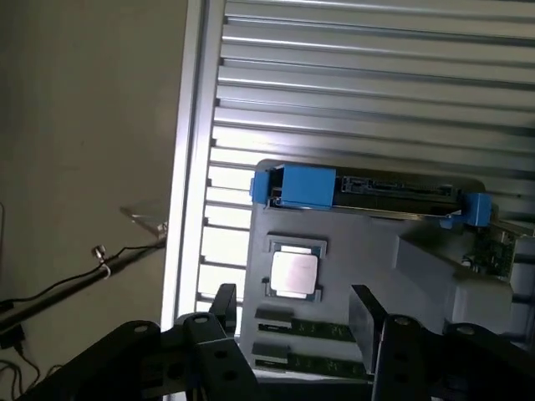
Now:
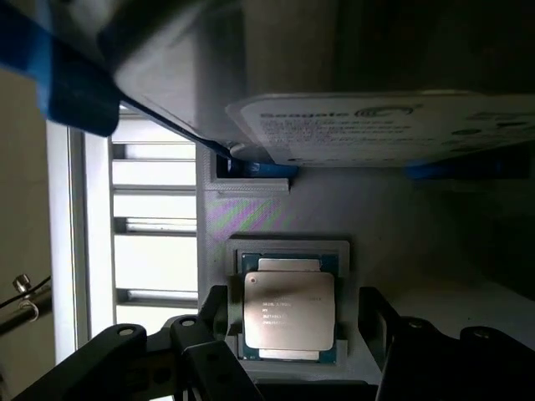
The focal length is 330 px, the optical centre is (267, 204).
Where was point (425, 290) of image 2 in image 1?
[362, 270]
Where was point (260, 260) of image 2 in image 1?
[282, 246]
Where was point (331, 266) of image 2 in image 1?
[316, 252]
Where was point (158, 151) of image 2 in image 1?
[232, 184]
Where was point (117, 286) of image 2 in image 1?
[201, 253]
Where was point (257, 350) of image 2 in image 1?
[276, 291]
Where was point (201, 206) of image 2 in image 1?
[253, 216]
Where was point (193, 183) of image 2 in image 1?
[249, 203]
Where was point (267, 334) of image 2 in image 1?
[281, 283]
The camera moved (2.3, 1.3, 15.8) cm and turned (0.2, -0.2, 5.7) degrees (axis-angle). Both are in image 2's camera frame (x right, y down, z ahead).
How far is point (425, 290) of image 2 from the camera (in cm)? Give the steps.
In image 1: (362, 270)
Lens distortion: small
Without the rotation = (362, 270) rotated by (-0.2, 0.2, -5.7) degrees = (369, 261)
Shift in x = 369 - 425 = -56 px
Pixels from centre = 369 - 267 = 102 px
Depth = (focal length * move right - pixels from centre * move ahead) / shift = (330 * 2.3 - 102 * 15.8) / (-56) = (759 - 1611.6) / (-56) = -852.6 / (-56) = 15.2 cm
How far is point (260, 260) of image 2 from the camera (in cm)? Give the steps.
In image 1: (282, 246)
Lens distortion: small
Without the rotation = (282, 246) rotated by (-0.2, 0.2, -5.7) degrees = (287, 245)
Shift in x = 287 - 260 = 27 px
Pixels from centre = 287 - 267 = 20 px
Depth = (focal length * move right - pixels from centre * move ahead) / shift = (330 * 2.3 - 20 * 15.8) / 27 = (759 - 316) / 27 = 443 / 27 = 16.4 cm
